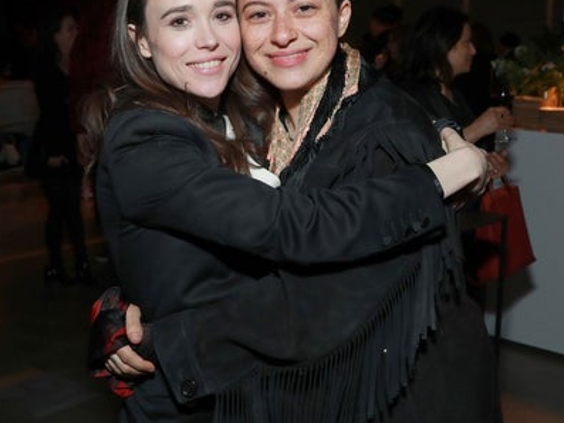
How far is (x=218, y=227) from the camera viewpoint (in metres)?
1.23

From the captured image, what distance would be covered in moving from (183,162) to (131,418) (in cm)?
53

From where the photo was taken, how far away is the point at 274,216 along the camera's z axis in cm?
121

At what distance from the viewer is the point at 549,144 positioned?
149 inches

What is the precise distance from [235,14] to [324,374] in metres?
0.66

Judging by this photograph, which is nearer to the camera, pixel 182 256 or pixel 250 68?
pixel 182 256

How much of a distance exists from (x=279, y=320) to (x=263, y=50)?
0.51 m

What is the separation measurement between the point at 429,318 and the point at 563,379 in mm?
2724

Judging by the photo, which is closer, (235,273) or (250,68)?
(235,273)

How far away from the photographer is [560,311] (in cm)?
387

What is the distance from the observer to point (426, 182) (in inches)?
49.2

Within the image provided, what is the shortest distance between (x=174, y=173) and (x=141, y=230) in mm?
155

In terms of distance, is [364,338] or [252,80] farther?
[252,80]

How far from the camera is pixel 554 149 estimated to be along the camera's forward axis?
3774 millimetres

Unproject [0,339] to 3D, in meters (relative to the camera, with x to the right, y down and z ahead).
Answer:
(-1.45, 0.66, 4.21)

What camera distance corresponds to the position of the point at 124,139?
1305 mm

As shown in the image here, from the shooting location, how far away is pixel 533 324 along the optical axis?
3983mm

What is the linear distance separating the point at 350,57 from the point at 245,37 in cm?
19

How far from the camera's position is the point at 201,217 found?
1235 mm

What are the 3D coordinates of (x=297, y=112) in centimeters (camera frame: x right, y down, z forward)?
(3, -19, 160)

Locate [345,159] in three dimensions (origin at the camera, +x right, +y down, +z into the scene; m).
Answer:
(0.10, -0.08, 1.33)
